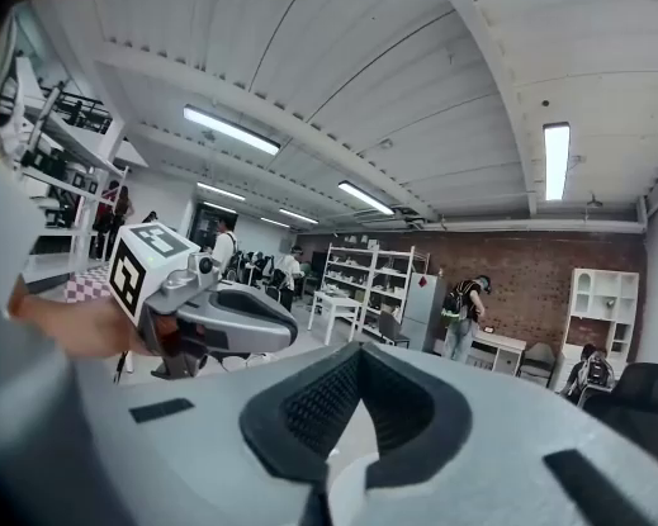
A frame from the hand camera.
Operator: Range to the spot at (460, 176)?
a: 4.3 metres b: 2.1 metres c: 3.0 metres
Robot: b
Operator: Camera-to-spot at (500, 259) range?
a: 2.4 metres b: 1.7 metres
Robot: a
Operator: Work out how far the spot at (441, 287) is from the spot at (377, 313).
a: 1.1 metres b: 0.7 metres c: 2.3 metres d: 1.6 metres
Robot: d
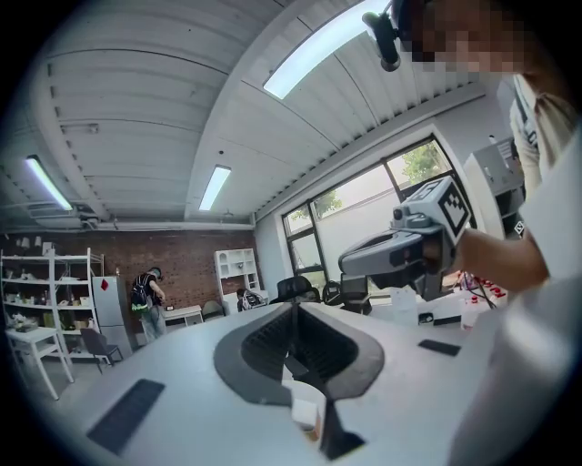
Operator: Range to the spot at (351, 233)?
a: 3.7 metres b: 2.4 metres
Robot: b
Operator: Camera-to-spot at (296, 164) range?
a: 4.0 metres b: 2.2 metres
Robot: b
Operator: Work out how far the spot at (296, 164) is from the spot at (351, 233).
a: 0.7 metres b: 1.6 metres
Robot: b
